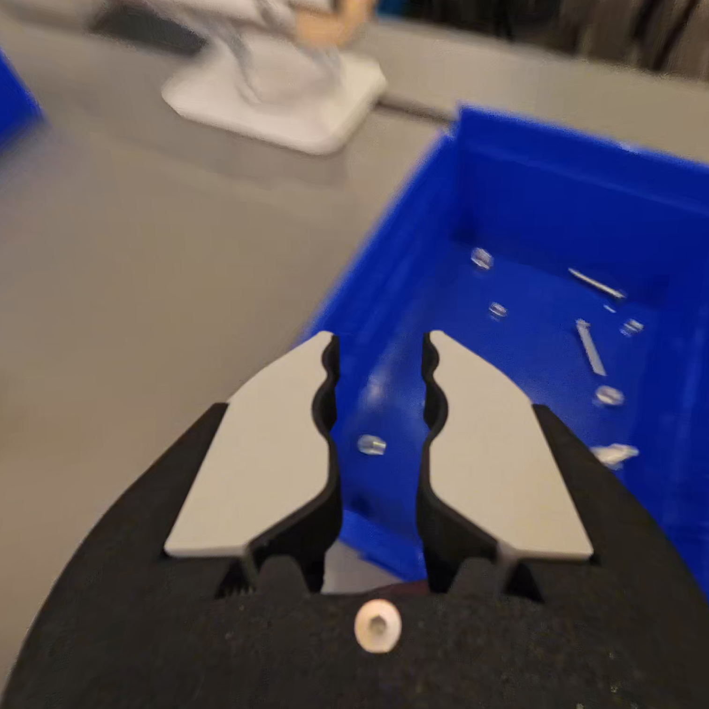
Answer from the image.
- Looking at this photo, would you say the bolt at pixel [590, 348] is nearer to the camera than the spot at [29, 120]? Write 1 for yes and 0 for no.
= 1
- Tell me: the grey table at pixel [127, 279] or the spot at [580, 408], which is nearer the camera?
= spot at [580, 408]
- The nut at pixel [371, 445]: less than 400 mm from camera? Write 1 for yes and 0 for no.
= 1
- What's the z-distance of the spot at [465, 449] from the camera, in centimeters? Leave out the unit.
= 8
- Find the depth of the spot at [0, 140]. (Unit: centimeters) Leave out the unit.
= 47
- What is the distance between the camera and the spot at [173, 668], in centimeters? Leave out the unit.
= 5
